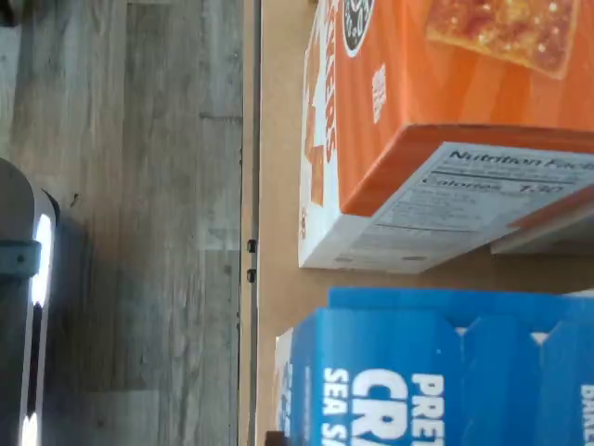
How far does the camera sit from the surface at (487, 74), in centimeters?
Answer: 12.6 cm
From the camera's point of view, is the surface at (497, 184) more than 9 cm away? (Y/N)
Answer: Y
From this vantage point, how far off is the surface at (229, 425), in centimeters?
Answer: 98.4 cm
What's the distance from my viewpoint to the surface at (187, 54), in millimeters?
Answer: 1126 mm
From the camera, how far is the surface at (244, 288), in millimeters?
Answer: 977 mm
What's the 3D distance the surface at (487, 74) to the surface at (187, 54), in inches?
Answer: 42.8 in
